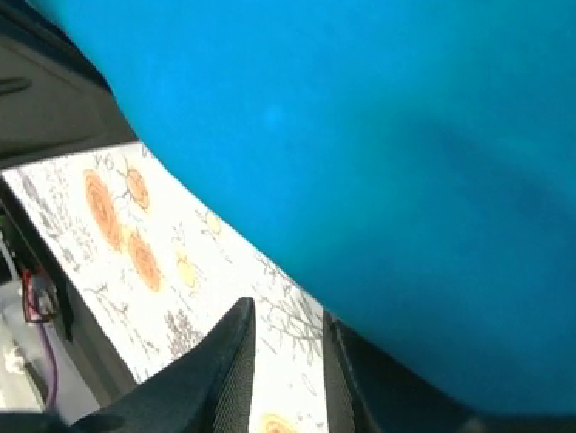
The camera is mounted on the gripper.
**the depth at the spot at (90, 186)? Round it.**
Approximately 29 cm.

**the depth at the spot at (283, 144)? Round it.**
Approximately 12 cm.

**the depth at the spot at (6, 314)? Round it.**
Approximately 86 cm.

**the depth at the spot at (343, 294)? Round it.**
Approximately 11 cm.

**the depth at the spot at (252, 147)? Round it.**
Approximately 12 cm.

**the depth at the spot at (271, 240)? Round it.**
Approximately 13 cm.

